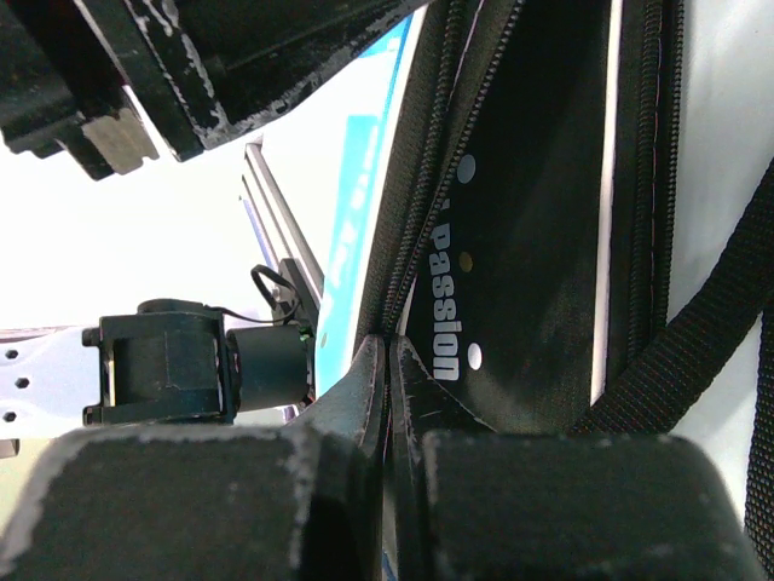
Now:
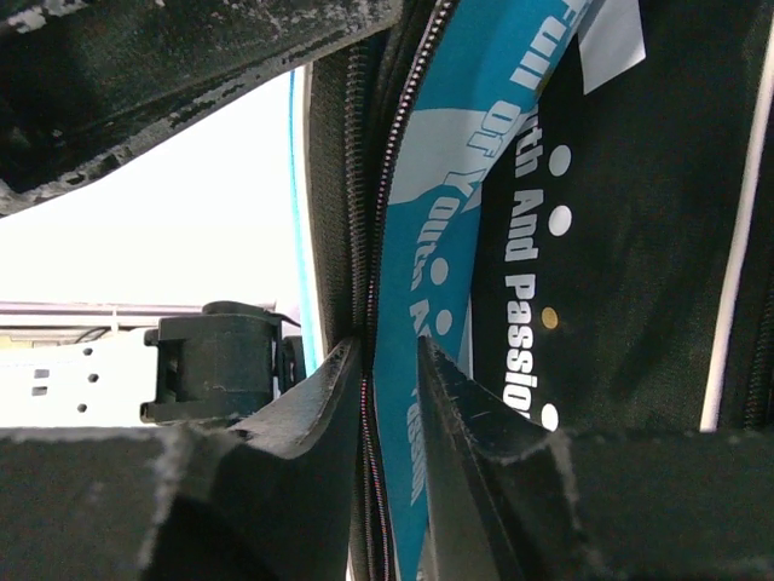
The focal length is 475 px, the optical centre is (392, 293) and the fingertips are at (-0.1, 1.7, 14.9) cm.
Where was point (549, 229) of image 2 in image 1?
[458, 178]
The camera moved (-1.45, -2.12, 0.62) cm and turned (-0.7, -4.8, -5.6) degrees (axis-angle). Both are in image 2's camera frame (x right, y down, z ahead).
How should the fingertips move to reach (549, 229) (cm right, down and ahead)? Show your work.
Same point in image 1: (458, 178)
Lens distortion: small
With the camera's turn undone = (458, 178) rotated by (0.7, 4.8, 5.6) degrees = (511, 179)
Disparity in y = 179 - 229 = -50 px
Pixels from centre = 179 - 293 = -114 px
Depth = (focal length · move down - pixels from centre · move ahead) / disparity = (475 · (-2.12) - (-114) · 0.62) / (-50) = (-1007 - (-70.68)) / (-50) = -936.32 / (-50) = 18.7 cm
Right of the camera = (x - centre x) · depth / focal length = (549 - 392) · 18.7 / 475 = 6.2 cm
Down from the camera = (y - centre y) · depth / focal length = (229 - 293) · 18.7 / 475 = -2.5 cm
From the fingertips = (right, down, depth) - fingertips = (6.2, -2.5, 18.7) - (-0.1, 1.7, 14.9) = (6.3, -4.2, 3.8) cm
Between the fingers? no
